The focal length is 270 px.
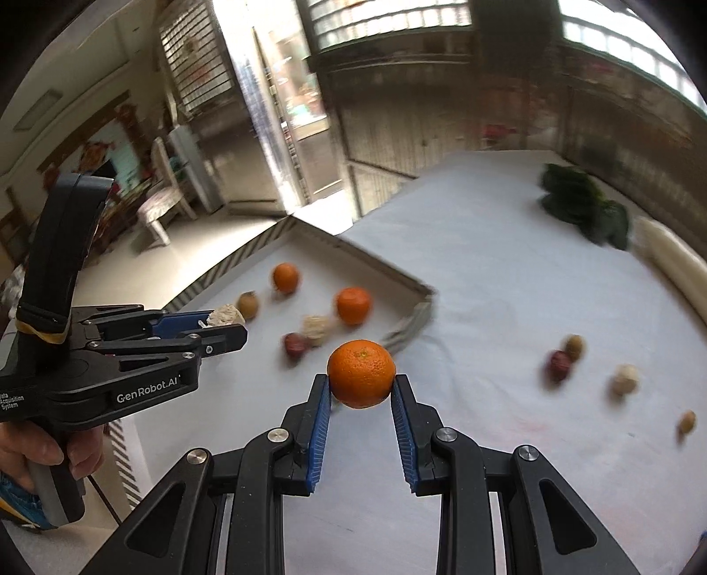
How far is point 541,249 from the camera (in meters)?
0.263

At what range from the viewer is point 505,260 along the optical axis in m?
0.264

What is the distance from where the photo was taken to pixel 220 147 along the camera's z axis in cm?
165.1

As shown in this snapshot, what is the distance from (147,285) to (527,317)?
2.596 meters

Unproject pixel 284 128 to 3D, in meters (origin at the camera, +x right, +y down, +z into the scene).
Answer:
(-0.477, -1.259, 1.496)

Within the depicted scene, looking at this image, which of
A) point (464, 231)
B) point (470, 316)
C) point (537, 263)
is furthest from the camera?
point (464, 231)

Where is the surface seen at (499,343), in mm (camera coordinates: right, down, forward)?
(123, 25, 209)

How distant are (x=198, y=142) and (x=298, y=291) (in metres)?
2.372

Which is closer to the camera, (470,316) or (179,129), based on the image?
(470,316)

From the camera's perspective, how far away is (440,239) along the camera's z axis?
0.993 ft

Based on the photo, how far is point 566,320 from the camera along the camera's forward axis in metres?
0.204

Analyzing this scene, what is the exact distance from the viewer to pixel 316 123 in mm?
1601

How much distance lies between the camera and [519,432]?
161mm

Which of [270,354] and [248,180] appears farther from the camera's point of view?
[248,180]

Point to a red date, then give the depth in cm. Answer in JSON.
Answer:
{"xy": [558, 365], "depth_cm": 16.8}

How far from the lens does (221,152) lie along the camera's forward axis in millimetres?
1700

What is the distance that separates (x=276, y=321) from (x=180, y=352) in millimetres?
144

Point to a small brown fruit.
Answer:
(686,422)

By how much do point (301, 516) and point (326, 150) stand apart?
214.9 centimetres
